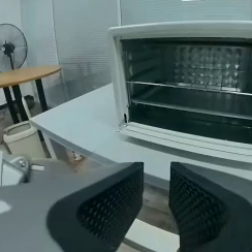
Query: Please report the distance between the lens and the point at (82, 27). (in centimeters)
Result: 145.1 centimeters
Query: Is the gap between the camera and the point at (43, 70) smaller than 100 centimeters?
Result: nope
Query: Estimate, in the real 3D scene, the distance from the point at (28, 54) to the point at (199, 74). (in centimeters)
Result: 298.8 centimeters
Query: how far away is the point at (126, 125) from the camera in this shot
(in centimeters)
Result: 40.4 centimeters
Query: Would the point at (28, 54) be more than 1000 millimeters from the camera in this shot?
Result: yep
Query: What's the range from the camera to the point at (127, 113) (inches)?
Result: 15.8 inches
